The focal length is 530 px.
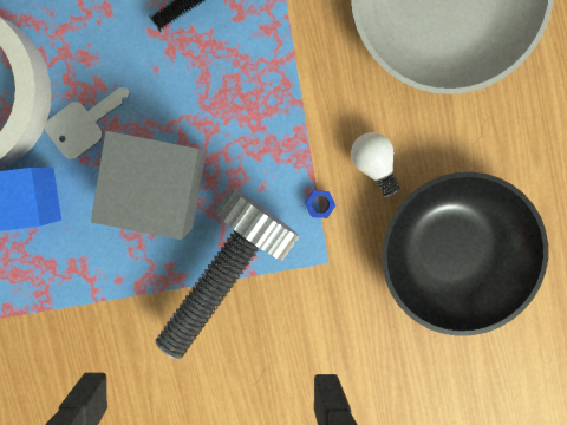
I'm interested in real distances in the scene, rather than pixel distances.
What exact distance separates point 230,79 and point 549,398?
0.933 ft

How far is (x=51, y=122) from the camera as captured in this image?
31.0cm

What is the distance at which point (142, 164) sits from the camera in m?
0.270

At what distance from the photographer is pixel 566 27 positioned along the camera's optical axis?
0.326 meters

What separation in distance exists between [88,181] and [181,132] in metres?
0.065

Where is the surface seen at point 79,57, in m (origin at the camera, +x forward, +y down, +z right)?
(0.311, -0.094, -0.123)

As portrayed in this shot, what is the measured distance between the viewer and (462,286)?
333 mm

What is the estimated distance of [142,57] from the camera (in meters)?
0.313

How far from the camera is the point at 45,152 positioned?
31.5 cm

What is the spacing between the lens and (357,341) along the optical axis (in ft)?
1.103

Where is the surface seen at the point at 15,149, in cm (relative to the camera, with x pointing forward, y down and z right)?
(29.6, -3.7, -15.5)

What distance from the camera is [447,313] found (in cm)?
32.4

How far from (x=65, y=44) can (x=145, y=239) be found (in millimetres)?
127

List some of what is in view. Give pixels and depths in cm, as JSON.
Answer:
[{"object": "bowl", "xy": [464, 254], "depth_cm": 33.1}, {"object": "bolt", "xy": [226, 268], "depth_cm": 29.6}, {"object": "bulb", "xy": [376, 161], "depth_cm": 30.3}, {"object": "cube", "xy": [148, 185], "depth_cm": 27.2}, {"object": "key", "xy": [82, 124], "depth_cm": 31.1}, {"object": "nut", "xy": [326, 210], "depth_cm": 32.0}]

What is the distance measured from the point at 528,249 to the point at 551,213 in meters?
0.034
